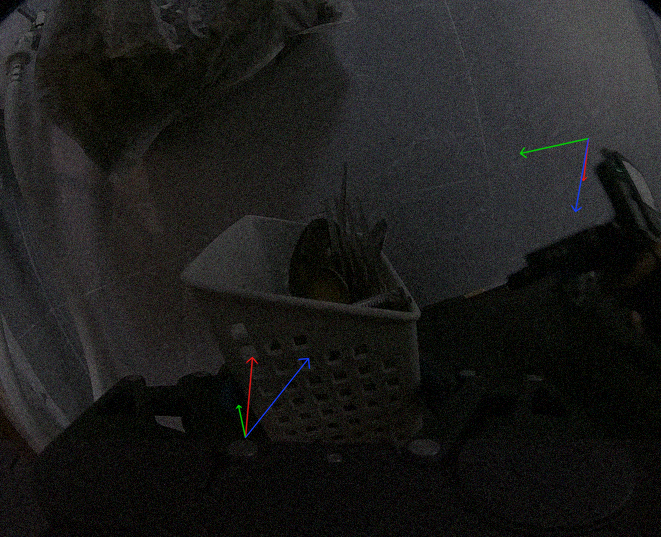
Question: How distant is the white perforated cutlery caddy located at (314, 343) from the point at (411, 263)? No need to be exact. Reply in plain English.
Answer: The point at (411, 263) and the white perforated cutlery caddy located at (314, 343) are 26 centimeters apart.

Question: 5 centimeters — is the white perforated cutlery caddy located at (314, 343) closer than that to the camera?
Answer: no

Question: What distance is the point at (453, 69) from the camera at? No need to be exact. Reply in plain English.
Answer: In camera coordinates, the point at (453, 69) has a depth of 26 centimeters.

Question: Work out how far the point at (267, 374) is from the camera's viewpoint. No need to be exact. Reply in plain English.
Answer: In camera coordinates, the point at (267, 374) has a depth of 11 centimeters.

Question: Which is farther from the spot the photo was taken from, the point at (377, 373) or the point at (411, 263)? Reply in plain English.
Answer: Of the point at (377, 373) and the point at (411, 263), the one with the larger depth is the point at (411, 263).

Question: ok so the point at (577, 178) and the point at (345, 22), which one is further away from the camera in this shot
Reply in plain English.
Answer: Ranking the point at (577, 178) and the point at (345, 22) by depth, the farther comes out as the point at (577, 178).

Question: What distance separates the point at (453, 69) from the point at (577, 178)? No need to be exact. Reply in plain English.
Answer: The vector from the point at (453, 69) to the point at (577, 178) has a length of 25 centimeters.

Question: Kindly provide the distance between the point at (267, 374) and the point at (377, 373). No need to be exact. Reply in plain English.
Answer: The estimated distance from the point at (377, 373) to the point at (267, 374) is 4 centimeters.

